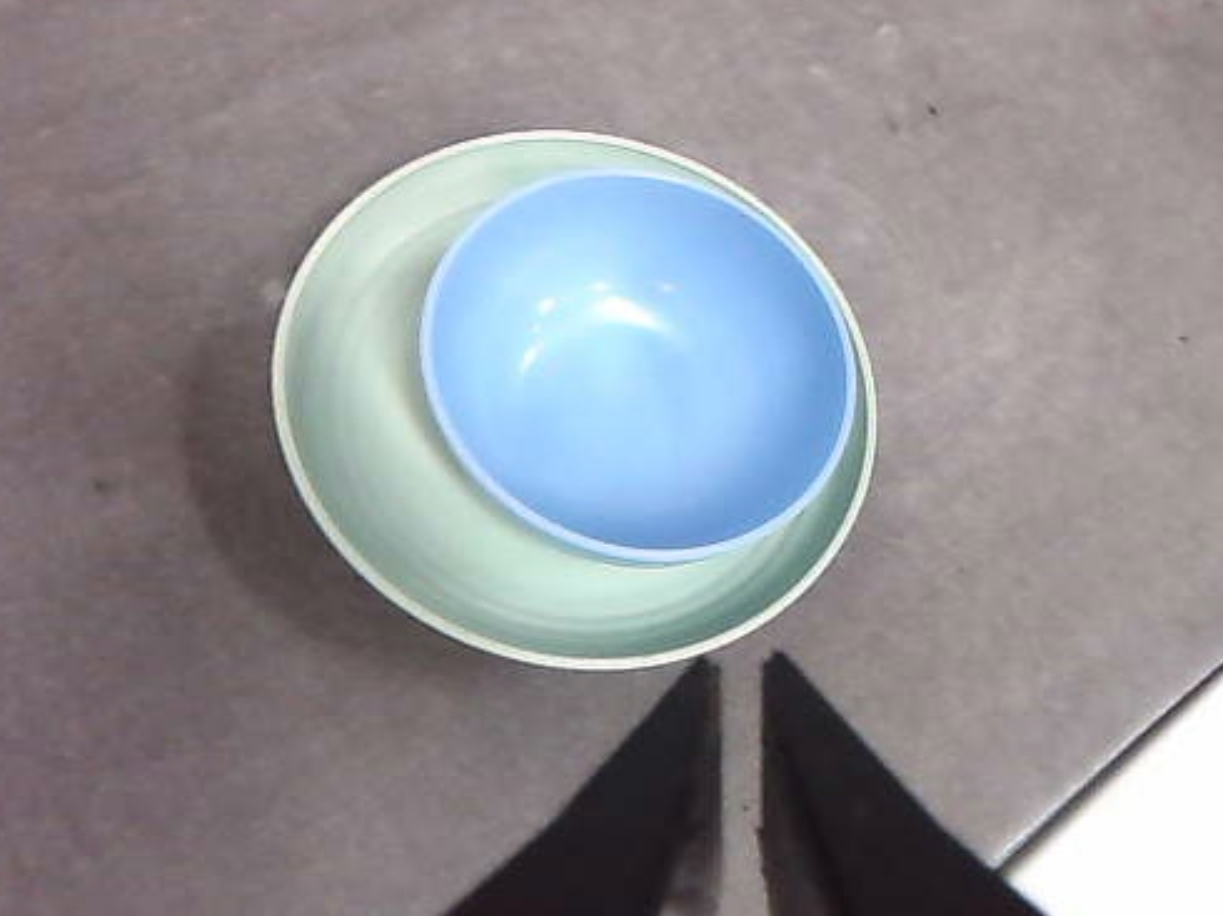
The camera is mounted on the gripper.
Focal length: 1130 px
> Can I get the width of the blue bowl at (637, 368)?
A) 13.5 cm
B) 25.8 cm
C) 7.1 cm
A)
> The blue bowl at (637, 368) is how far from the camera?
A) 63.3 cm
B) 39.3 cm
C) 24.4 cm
B)
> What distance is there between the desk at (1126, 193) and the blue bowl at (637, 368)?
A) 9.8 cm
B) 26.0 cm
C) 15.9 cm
B)
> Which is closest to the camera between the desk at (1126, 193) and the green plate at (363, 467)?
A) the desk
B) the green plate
B)
